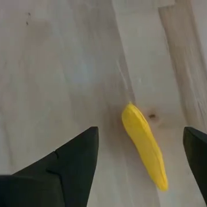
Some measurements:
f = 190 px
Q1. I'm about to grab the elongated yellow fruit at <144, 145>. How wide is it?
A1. 1.4 cm

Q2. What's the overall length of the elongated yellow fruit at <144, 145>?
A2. 6.3 cm

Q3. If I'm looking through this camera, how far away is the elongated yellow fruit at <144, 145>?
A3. 12.3 cm

